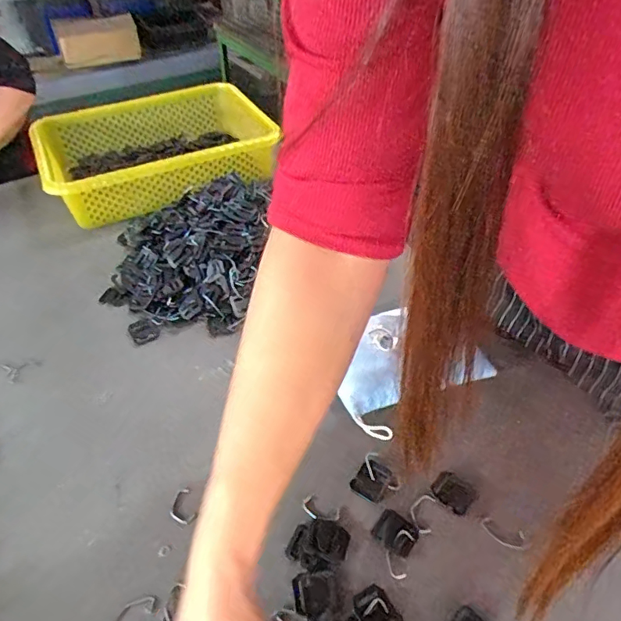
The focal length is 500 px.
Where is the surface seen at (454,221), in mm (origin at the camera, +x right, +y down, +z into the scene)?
(154, -96, 536)

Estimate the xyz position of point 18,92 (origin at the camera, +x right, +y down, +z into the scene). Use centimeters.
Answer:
(-57.4, -42.8, 96.8)

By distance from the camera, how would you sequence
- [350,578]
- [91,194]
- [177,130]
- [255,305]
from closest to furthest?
[255,305]
[350,578]
[91,194]
[177,130]

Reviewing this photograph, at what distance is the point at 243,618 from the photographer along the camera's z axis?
0.284 meters

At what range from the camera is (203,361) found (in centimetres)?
55.2

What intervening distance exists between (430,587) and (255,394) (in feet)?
0.739

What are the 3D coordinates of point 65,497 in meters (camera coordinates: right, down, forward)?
(-0.220, 0.168, 0.447)

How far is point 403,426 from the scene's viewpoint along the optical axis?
1.600 ft

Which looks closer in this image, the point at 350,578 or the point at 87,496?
the point at 350,578

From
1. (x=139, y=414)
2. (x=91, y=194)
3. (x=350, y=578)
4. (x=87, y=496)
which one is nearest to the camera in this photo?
(x=350, y=578)

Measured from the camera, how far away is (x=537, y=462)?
0.451 meters

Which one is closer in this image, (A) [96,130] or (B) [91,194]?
(B) [91,194]

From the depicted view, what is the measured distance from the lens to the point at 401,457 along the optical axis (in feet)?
1.538

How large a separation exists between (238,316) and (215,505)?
315 mm

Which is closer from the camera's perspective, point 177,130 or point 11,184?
point 11,184

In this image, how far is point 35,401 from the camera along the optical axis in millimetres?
518

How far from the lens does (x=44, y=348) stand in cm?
57.2

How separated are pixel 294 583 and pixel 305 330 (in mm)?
220

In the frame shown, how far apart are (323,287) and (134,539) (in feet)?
0.933

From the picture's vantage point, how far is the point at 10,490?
0.456 m

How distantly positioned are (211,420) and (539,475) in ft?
1.007

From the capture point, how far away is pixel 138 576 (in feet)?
1.320

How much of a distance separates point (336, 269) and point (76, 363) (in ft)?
1.239
